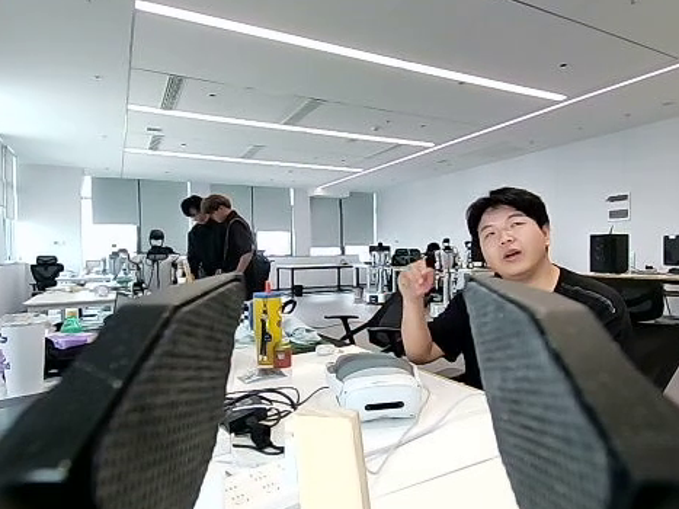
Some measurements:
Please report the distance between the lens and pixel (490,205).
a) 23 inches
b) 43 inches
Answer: b
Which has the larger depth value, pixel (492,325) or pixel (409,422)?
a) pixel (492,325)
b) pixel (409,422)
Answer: b
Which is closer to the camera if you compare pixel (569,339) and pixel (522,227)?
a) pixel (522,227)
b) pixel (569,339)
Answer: b
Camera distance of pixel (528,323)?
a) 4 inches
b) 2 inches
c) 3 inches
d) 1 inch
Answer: c
